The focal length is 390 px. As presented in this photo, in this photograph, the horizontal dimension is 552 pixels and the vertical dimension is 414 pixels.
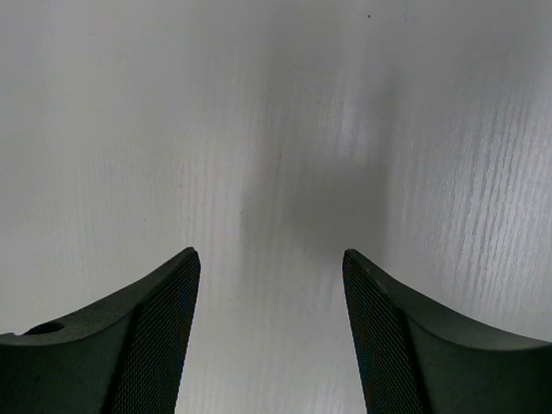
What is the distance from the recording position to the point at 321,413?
0.203 meters

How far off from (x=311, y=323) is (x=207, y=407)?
0.088 meters

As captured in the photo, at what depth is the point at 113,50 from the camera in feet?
0.635

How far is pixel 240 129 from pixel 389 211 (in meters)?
0.078

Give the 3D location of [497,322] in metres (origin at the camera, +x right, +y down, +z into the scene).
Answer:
(0.097, 0.051, 0.168)

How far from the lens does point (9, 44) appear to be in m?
0.210

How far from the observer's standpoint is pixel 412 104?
16.1 cm

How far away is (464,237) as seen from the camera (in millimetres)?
165

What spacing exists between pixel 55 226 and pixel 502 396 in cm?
23.9

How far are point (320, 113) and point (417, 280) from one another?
0.283ft

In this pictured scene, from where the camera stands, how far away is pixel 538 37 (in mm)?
144

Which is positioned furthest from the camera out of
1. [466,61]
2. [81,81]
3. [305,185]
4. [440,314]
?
[81,81]

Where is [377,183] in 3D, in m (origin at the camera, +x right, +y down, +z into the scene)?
(0.044, -0.010, 0.171)

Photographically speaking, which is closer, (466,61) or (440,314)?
(440,314)

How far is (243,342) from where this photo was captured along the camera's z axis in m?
0.208

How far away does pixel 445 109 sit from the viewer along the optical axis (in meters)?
0.157

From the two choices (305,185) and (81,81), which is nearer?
(305,185)

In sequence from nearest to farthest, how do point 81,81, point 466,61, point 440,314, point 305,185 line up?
point 440,314 < point 466,61 < point 305,185 < point 81,81

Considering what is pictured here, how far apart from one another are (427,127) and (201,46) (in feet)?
0.352

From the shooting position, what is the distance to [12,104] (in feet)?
0.715

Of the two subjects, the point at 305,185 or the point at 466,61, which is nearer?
the point at 466,61

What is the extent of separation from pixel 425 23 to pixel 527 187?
7.6cm

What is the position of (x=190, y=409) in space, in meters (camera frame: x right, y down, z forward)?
(-0.051, 0.120, 0.228)
